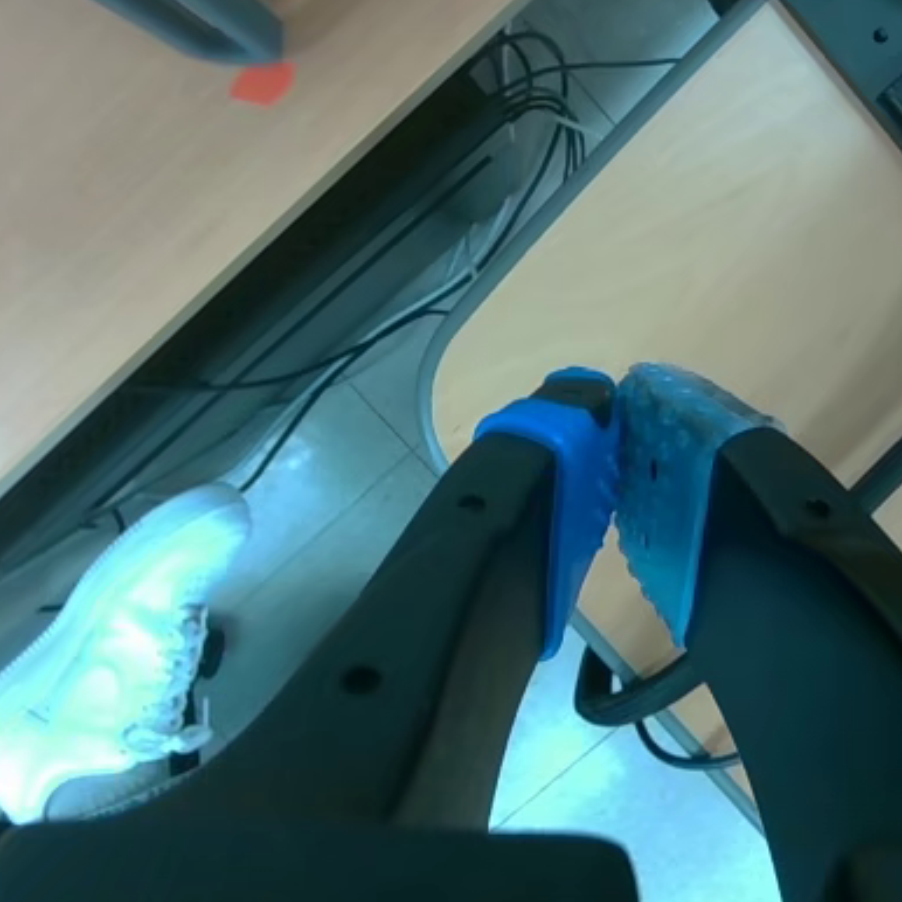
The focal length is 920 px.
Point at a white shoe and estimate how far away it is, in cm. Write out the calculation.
Position in the image: (87, 702)
Edge pixels: (7, 811), (228, 566)
Apparent size = sqrt((228 - 7)^2 + (811 - 566)^2) = 330 px
Actual size: about 23.7 cm
Depth = focal length * actual size / apparent size = 920 * 23.7 / 330 = 66.1 cm
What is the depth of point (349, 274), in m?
0.611
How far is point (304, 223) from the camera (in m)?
0.542
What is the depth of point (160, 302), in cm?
41.8
